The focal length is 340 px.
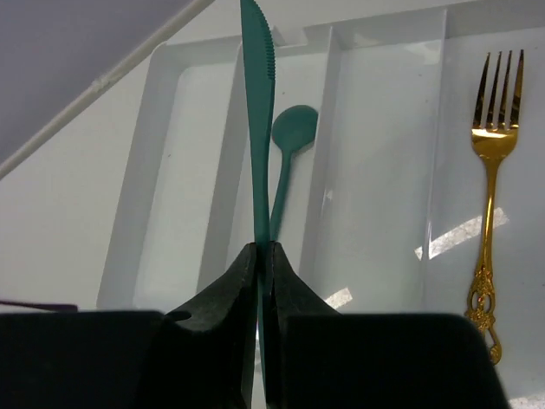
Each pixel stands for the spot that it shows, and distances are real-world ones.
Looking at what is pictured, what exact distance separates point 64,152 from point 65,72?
0.325 ft

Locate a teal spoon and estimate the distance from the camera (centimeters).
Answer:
(289, 141), 28.4 centimeters

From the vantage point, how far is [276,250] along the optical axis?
0.136 metres

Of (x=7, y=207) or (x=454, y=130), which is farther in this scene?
(x=7, y=207)

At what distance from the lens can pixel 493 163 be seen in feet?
0.737

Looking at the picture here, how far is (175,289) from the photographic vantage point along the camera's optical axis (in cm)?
31.7

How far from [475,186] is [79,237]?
402 mm

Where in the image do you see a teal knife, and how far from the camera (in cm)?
(256, 101), 13.9 cm

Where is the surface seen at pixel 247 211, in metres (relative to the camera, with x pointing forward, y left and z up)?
(0.300, 0.022, -0.006)

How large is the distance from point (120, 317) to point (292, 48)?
0.309 meters

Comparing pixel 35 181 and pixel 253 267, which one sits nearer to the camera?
pixel 253 267

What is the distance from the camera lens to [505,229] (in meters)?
0.216

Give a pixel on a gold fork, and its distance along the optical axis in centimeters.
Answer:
(491, 171), 22.5 centimeters

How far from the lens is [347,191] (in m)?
0.265

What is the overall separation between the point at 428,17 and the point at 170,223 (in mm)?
277

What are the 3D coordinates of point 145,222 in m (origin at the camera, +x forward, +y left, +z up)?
(0.344, 0.128, -0.018)

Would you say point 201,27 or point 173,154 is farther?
point 201,27

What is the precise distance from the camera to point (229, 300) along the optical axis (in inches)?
3.40

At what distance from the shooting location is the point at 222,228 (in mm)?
296

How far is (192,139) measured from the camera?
346 mm
